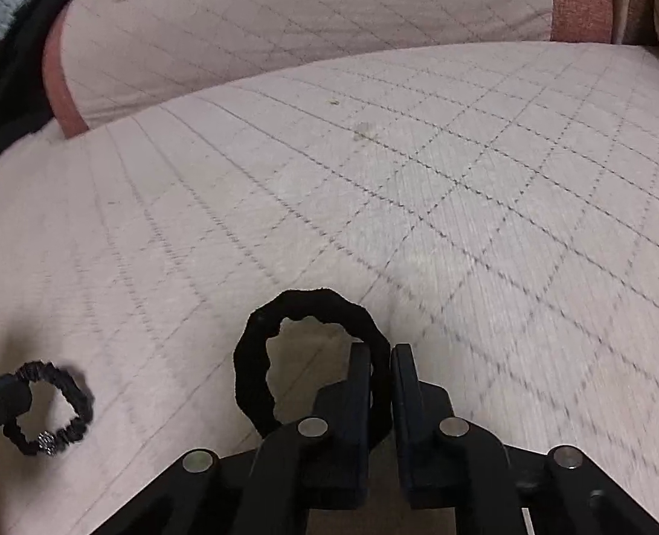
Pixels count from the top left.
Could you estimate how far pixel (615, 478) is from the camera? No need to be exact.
9 centimeters, roughly.

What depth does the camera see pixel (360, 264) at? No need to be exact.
About 18 centimeters.

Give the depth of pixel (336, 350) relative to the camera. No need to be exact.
It's roughly 16 centimeters from the lens.

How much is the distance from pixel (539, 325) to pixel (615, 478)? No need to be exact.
Estimated: 7 centimeters.

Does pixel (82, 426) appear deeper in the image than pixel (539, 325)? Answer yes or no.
Yes.

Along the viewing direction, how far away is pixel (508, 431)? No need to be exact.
Its depth is about 12 centimeters.

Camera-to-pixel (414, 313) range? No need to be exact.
The depth is 15 centimeters.

